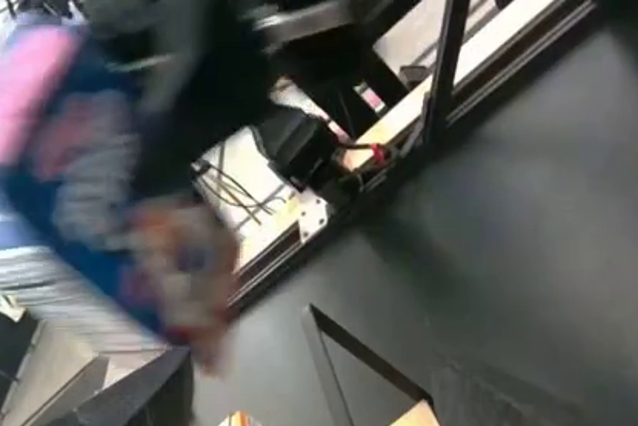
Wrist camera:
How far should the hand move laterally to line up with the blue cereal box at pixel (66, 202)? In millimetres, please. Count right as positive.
-73
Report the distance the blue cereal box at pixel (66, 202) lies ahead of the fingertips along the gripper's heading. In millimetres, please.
56
